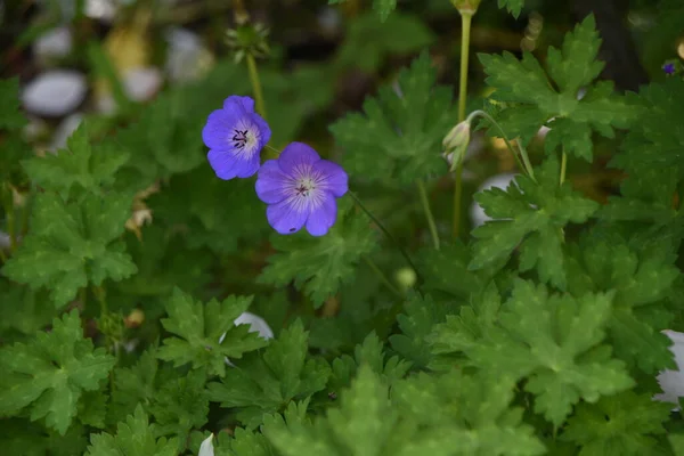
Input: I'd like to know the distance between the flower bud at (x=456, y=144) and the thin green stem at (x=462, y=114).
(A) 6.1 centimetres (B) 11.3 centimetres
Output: A
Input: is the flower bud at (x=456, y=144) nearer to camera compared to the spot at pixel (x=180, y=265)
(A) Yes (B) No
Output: A
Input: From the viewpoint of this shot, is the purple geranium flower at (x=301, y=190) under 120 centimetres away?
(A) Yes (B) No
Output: A
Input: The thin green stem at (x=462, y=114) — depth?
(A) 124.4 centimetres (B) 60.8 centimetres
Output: B
